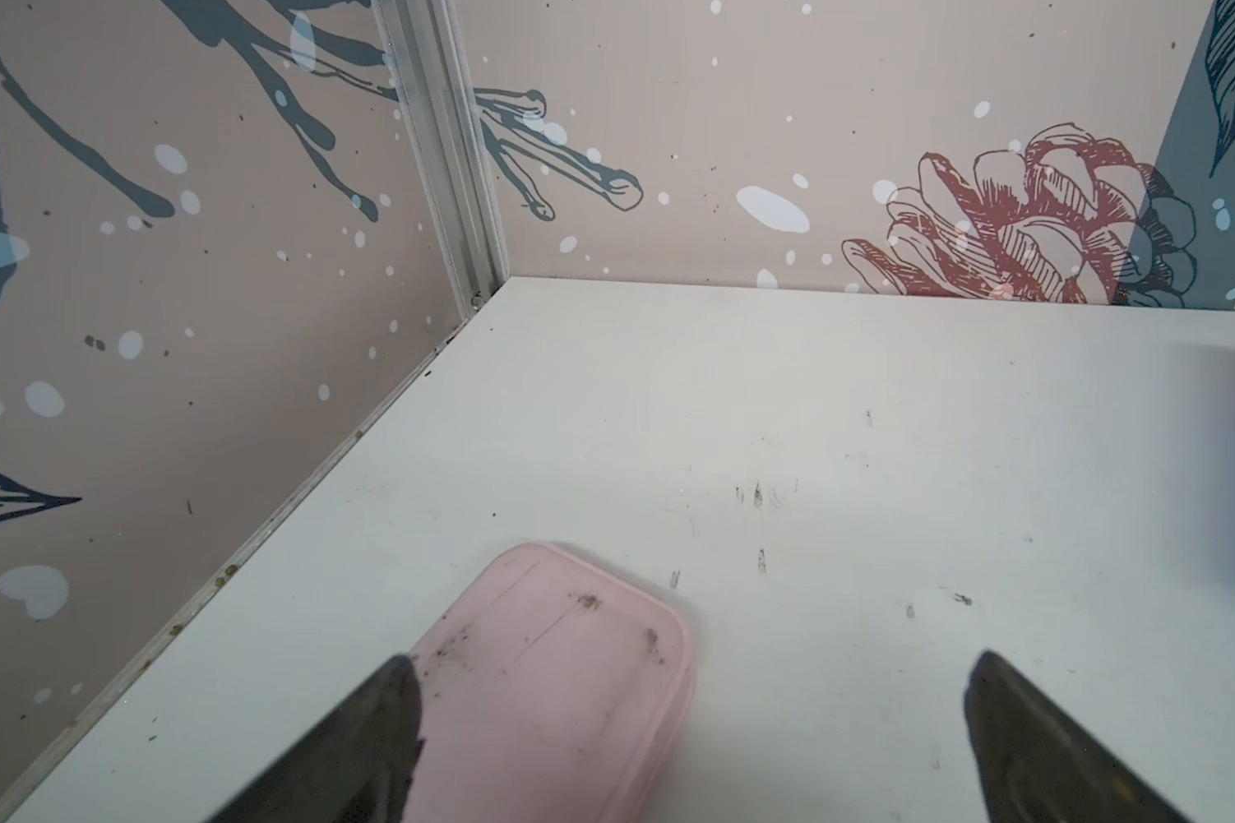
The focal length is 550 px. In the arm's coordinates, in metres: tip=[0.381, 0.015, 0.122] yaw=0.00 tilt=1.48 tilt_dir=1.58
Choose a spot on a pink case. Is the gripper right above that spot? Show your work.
Pink case: pixel (552, 665)
Where the gripper would land: below the picture
Gap right in the picture ≈ -0.047 m
Gap up in the picture ≈ 0.051 m
Picture right, in the arm's axes = (cos(yaw), sin(yaw)) = (cos(0.00), sin(0.00)) = (1.000, 0.000)
Picture up, in the arm's axes = (-sin(yaw), cos(yaw)) = (0.000, 1.000)
Move = gap right × picture right + gap up × picture up = -0.047 × (1.000, 0.000) + 0.051 × (0.000, 1.000) = (-0.047, 0.051) m
Target = tip + move = (0.381, 0.015) + (-0.047, 0.051) = (0.334, 0.066) m
Length of the move = √((-0.047)² + 0.051²) = 0.069 m
Lined up (within 0.02 m)? 0.069 ≥ 0.02, so no
